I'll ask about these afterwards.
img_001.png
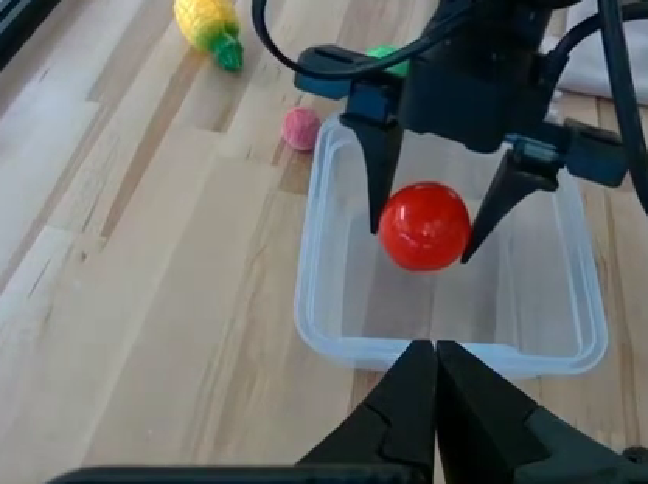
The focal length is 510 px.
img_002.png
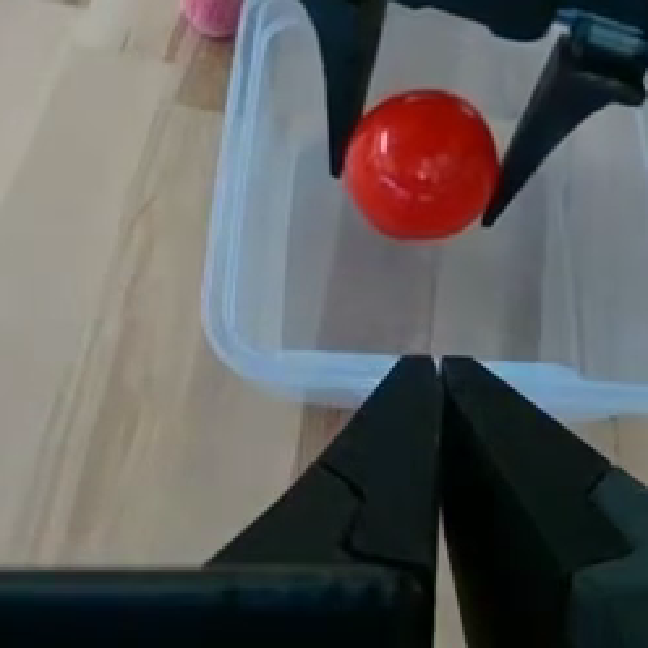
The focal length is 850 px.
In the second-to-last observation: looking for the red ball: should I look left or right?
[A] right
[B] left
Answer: A
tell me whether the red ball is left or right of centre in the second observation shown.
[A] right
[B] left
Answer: A
